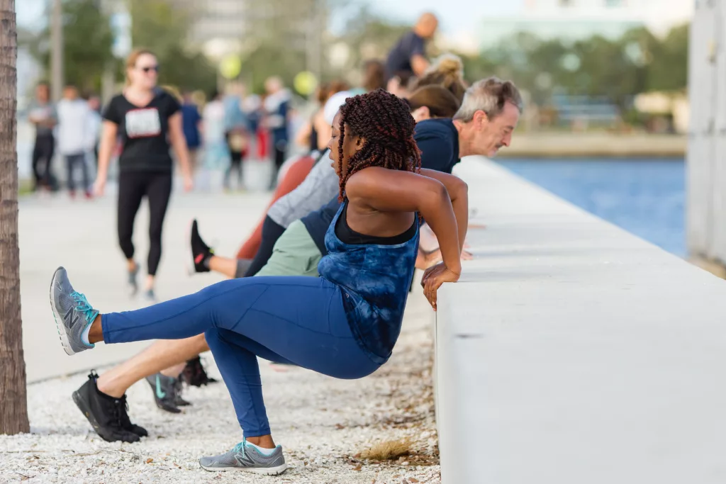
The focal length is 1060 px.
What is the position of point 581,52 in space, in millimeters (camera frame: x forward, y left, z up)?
(74250, -15218, 13263)

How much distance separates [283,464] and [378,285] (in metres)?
0.95

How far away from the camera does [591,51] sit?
73.1 m

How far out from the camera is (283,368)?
5.80 metres

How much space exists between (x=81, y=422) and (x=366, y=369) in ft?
6.39

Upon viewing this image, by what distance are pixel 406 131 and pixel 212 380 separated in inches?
90.5

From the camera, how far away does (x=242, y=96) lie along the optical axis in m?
21.1

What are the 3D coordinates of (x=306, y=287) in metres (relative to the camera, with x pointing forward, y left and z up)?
(3.55, 0.19, -0.15)

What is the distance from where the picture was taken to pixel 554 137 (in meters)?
59.2

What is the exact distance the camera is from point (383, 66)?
9.90 m

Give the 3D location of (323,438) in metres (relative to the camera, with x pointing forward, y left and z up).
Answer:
(4.82, 0.18, -0.89)

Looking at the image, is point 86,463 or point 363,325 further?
point 86,463

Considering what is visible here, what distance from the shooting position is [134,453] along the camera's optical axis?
4.36m

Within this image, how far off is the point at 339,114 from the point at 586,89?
72166 mm

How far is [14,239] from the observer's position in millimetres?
4531

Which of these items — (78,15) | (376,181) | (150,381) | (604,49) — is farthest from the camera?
(604,49)

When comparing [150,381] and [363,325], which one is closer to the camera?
[363,325]

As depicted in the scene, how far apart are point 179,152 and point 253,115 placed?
16660mm

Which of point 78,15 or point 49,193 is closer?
point 49,193

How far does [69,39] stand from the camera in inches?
1328

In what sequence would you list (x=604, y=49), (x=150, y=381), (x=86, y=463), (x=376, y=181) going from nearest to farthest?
1. (x=376, y=181)
2. (x=86, y=463)
3. (x=150, y=381)
4. (x=604, y=49)

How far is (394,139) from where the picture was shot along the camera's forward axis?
355cm

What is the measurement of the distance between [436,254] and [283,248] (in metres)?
0.67
